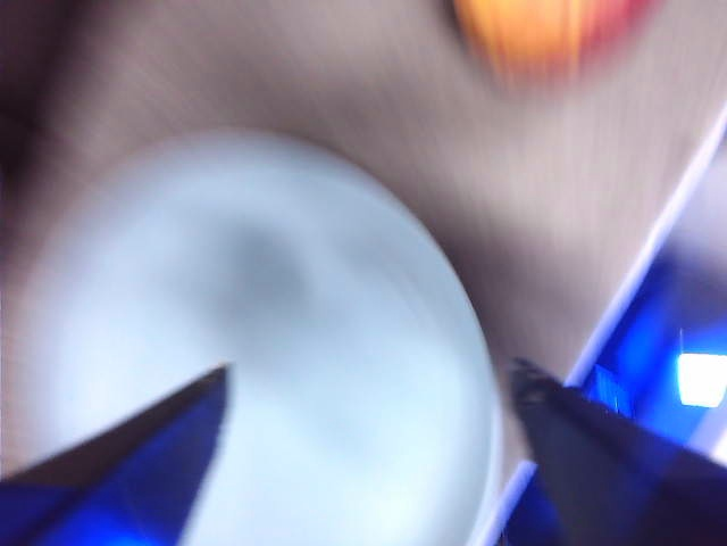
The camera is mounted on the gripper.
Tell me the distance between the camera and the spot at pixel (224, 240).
22.3 centimetres.

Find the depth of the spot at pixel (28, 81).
26.1 centimetres.

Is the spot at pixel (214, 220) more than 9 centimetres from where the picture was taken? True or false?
True.

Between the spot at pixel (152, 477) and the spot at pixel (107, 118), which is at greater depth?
The spot at pixel (107, 118).

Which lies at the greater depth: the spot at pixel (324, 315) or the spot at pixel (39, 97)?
The spot at pixel (39, 97).

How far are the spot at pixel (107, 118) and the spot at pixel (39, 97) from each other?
4.7 centimetres.

